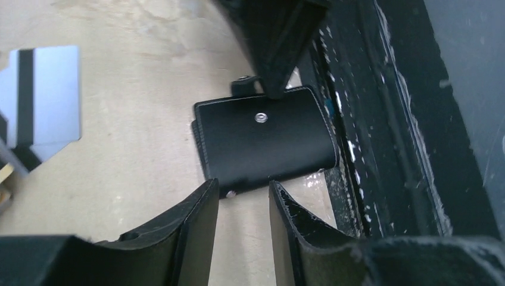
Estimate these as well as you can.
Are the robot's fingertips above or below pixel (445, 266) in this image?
above
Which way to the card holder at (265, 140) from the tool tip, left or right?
right
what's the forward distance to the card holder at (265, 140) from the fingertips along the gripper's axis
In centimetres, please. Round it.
6 cm
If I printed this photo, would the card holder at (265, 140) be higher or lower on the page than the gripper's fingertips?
higher
